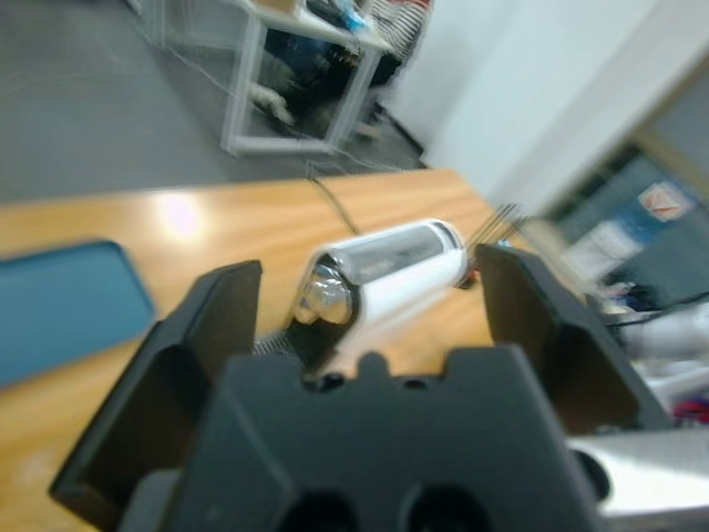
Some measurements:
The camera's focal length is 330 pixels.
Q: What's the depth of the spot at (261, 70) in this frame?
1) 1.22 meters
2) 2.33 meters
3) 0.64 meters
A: 2
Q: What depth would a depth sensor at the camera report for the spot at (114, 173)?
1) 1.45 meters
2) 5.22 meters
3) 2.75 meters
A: 1
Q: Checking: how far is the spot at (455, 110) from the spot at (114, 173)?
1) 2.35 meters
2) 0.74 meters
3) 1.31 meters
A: 1
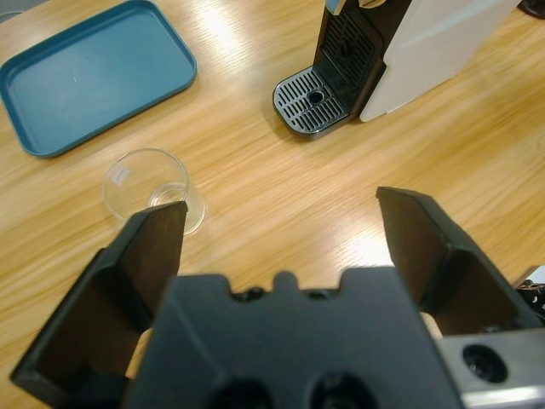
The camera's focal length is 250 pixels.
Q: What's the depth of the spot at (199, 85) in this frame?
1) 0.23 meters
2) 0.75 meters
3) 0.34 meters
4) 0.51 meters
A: 3
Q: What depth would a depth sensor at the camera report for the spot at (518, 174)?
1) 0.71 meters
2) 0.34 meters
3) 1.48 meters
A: 2
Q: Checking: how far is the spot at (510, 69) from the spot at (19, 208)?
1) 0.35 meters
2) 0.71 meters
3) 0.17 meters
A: 2
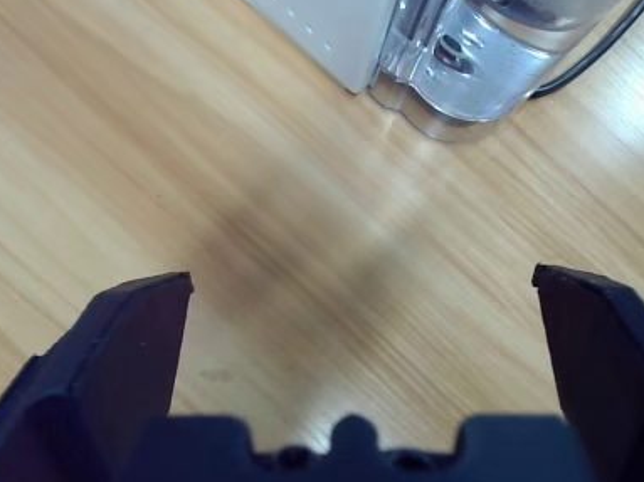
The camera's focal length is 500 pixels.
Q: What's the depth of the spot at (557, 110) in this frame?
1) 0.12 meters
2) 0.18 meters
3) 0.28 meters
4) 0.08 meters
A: 3
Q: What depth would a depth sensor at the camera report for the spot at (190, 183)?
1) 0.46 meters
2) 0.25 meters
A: 2
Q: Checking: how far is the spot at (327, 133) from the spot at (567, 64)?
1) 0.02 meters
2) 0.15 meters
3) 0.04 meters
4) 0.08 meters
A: 2
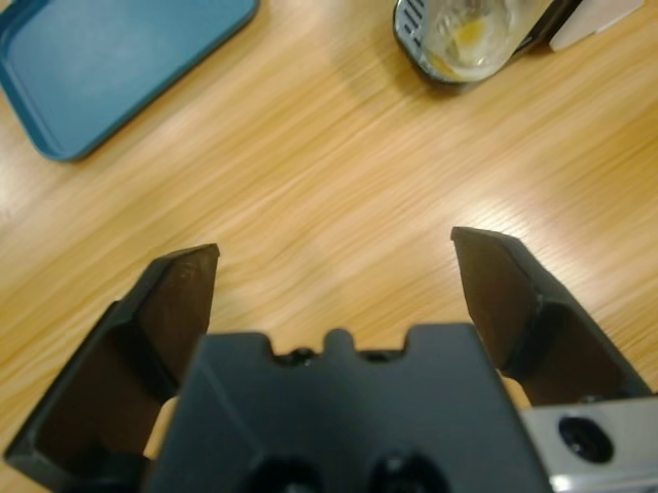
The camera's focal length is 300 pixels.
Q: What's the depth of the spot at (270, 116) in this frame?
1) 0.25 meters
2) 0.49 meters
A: 1
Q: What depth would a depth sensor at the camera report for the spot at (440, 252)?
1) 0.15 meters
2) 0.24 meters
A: 2
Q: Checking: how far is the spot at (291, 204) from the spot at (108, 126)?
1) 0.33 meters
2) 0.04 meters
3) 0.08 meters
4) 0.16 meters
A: 4
